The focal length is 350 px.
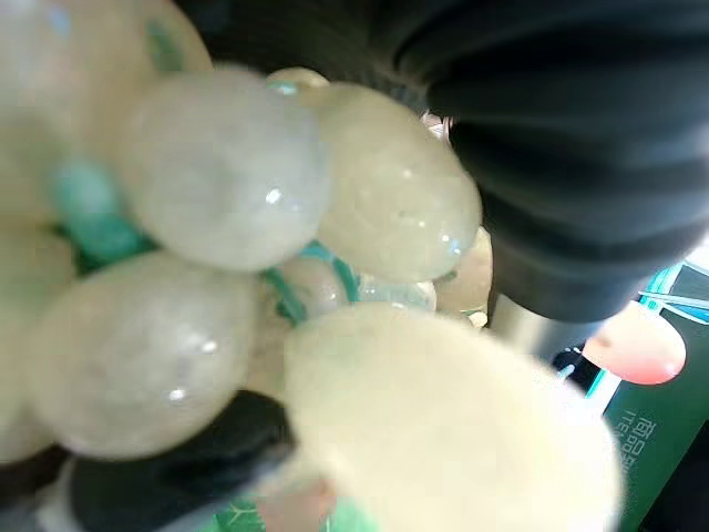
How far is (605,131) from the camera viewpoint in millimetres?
41

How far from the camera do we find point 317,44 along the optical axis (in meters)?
0.07

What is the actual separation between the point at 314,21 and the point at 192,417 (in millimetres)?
68

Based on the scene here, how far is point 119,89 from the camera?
0.05 m

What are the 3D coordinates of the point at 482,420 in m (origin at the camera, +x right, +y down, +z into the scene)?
(0.020, 0.022, 0.056)

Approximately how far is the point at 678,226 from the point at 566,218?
1.5 centimetres

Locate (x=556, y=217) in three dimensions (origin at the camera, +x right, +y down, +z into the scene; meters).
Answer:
(0.030, -0.011, 0.053)

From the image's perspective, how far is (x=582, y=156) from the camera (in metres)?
0.04

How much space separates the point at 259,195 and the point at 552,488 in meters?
0.06

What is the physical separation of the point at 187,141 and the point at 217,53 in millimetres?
31

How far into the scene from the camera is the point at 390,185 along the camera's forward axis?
2.17 inches

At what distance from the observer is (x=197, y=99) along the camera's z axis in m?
0.04

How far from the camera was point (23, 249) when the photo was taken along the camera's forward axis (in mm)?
47

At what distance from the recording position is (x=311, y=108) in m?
0.05

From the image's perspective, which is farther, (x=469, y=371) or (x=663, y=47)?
(x=469, y=371)

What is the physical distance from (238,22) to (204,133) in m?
0.03

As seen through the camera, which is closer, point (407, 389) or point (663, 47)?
point (663, 47)

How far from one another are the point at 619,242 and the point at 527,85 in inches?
1.10

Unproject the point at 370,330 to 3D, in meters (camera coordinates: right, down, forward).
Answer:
(0.002, 0.009, 0.075)

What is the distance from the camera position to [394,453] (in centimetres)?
5.6

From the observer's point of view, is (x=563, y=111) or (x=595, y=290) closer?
(x=563, y=111)
